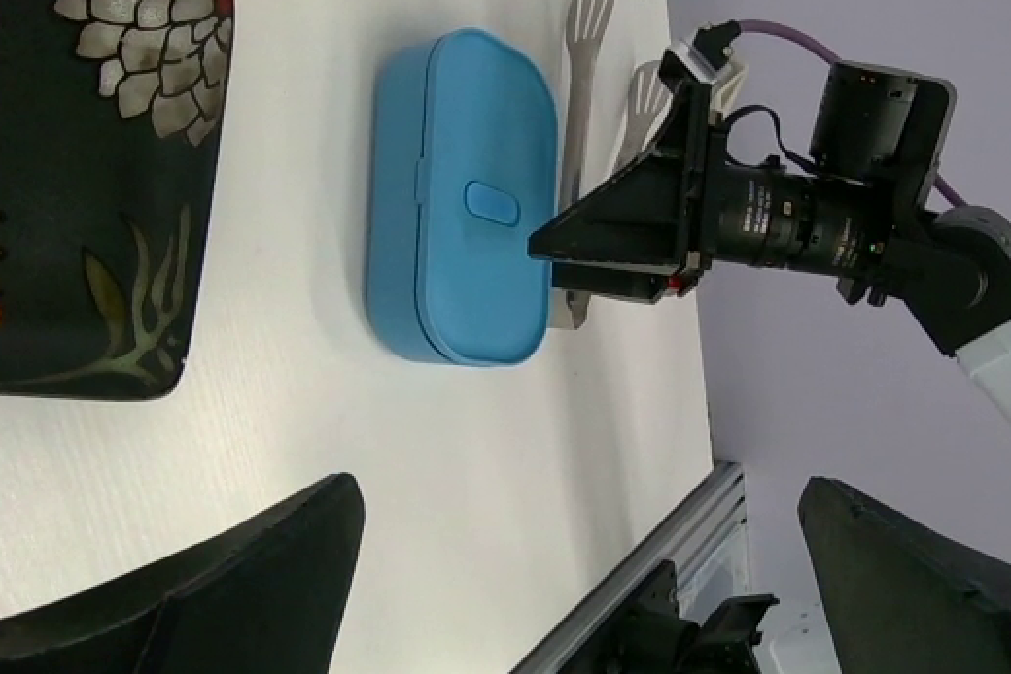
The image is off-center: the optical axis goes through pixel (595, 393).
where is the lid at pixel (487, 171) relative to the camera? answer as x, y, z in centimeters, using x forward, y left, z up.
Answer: [44.1, 6.3, 12.9]
